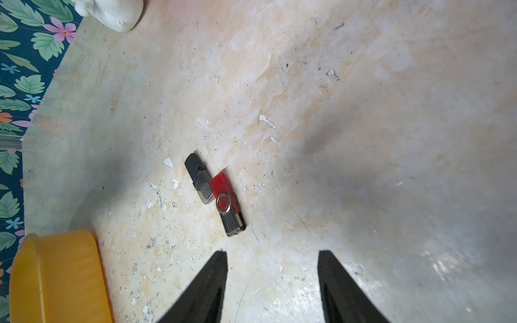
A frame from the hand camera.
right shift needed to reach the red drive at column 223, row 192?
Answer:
no
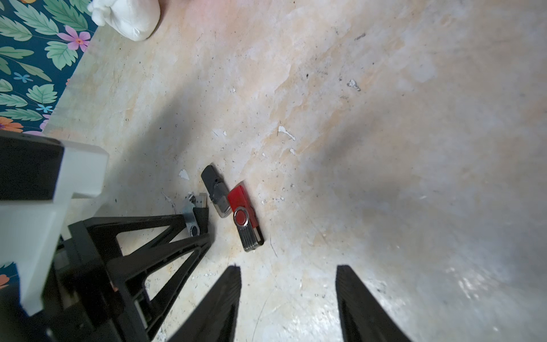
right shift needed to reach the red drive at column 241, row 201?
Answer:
no
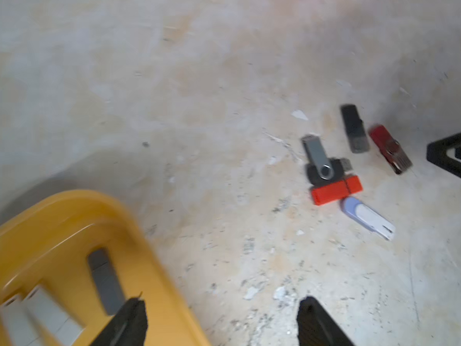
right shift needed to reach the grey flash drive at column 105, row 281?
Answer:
no
